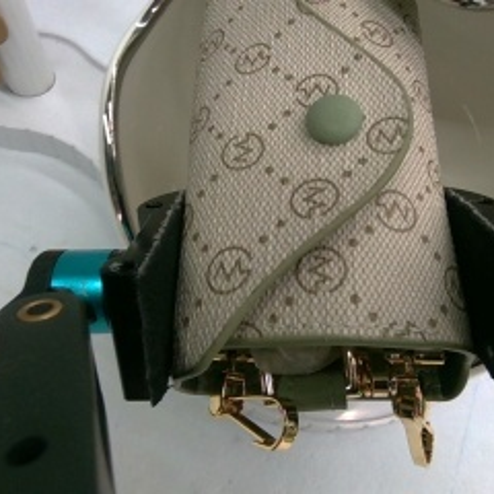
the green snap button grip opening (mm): 12
